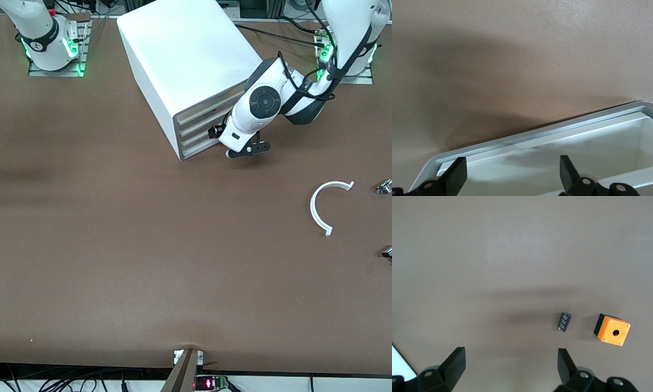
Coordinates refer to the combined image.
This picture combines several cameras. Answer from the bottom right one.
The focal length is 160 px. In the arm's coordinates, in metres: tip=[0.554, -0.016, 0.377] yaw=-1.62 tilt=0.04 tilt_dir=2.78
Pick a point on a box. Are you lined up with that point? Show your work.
Box: at (612, 330)
Spot straight below the gripper: (520, 295)
Offset right in the picture ≈ 0.292 m
Offset up in the picture ≈ -0.110 m
Picture right, in the arm's axes = (cos(yaw), sin(yaw)) = (cos(-1.62), sin(-1.62)) = (-0.049, -0.999)
Picture up, in the arm's axes = (-sin(yaw), cos(yaw)) = (0.999, -0.049)
Move = offset right × picture right + offset up × picture up = 0.292 × (-0.049, -0.999) + (-0.110) × (0.999, -0.049) = (-0.124, -0.286) m
New position = tip + move = (0.554, -0.016) + (-0.124, -0.286) = (0.430, -0.302) m
Length of the move = √((-0.124)² + (-0.286)²) = 0.312 m
Lined up (within 0.02 m)? 0.312 ≥ 0.02, so no
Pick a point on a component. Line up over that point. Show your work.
Component: at (565, 321)
Spot straight below the gripper: (520, 295)
Offset right in the picture ≈ 0.149 m
Offset up in the picture ≈ -0.090 m
Picture right, in the arm's axes = (cos(yaw), sin(yaw)) = (cos(-1.62), sin(-1.62)) = (-0.049, -0.999)
Picture up, in the arm's axes = (-sin(yaw), cos(yaw)) = (0.999, -0.049)
Move = offset right × picture right + offset up × picture up = 0.149 × (-0.049, -0.999) + (-0.090) × (0.999, -0.049) = (-0.097, -0.144) m
New position = tip + move = (0.554, -0.016) + (-0.097, -0.144) = (0.457, -0.160) m
Length of the move = √((-0.097)² + (-0.144)²) = 0.174 m
Already lined up (within 0.02 m)? 0.174 ≥ 0.02, so no
